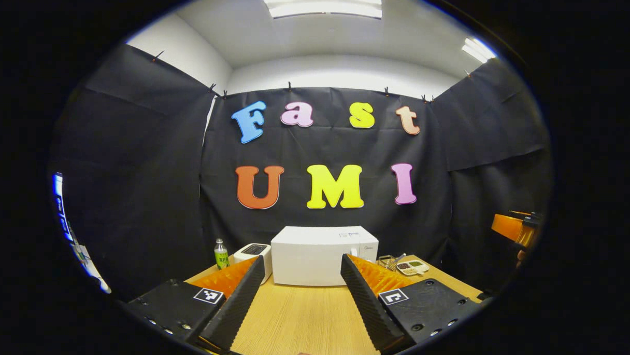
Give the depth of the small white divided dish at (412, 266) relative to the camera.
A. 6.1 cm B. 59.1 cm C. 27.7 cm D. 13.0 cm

B.

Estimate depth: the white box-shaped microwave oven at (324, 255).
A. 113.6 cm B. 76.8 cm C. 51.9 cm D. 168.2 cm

C.

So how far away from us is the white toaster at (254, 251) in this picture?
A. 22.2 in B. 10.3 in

A.

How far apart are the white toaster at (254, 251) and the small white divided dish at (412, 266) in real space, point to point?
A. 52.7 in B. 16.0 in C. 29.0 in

C.

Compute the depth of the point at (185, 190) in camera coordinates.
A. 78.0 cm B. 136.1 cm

A.

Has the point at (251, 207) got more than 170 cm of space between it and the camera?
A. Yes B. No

B.

